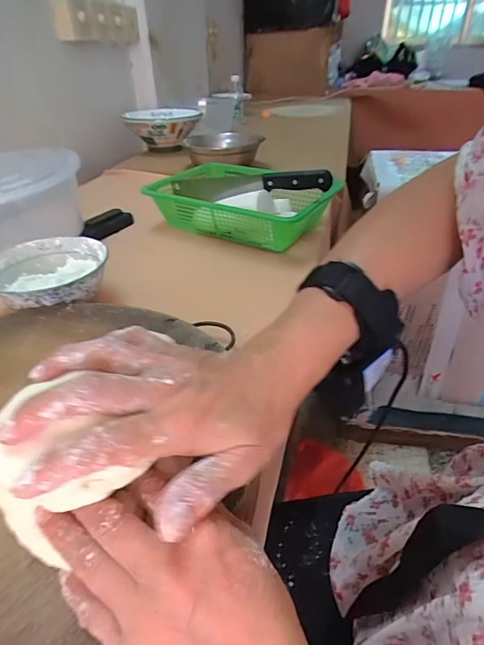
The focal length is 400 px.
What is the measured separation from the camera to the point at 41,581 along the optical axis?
217 mm

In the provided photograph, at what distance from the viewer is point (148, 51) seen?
1290 millimetres

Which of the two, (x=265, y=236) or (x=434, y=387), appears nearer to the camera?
(x=265, y=236)

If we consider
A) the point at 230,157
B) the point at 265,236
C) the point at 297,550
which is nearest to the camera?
the point at 297,550

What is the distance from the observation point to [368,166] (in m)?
0.95

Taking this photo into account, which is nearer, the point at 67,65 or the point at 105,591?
the point at 105,591

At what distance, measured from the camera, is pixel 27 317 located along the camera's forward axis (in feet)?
1.39

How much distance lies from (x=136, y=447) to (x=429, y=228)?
0.773 feet

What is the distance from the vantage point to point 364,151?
2319mm

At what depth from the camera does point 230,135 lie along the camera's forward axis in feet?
3.38

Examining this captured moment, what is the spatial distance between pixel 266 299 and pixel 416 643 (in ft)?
1.51

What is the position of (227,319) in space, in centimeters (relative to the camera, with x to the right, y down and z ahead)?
(-2.4, -0.6, 67.0)

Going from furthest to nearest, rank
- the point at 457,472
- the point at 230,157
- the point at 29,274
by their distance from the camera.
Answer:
the point at 230,157 > the point at 29,274 > the point at 457,472

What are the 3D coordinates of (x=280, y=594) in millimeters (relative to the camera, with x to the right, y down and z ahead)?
(19, 132, 192)

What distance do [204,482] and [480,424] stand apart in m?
1.11

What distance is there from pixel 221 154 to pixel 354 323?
77.6 cm

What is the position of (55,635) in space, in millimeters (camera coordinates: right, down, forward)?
(-93, 156, 198)

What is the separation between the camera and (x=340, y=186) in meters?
0.69

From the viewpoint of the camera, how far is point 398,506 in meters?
0.41

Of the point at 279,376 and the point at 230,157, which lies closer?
the point at 279,376

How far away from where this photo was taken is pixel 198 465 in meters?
0.20

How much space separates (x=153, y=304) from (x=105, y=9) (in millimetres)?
770

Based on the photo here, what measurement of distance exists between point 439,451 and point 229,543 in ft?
3.83
